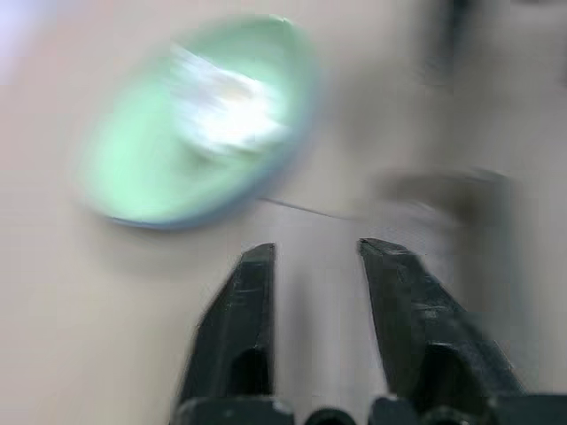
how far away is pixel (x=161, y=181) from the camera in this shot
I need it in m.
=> 0.247 m
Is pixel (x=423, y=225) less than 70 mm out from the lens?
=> no
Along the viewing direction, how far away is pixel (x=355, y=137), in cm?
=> 21.5 cm
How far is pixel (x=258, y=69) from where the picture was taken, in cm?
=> 26.0 cm
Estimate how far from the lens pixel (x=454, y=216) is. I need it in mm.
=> 173 mm
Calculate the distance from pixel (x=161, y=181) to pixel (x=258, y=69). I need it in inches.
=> 4.3 in
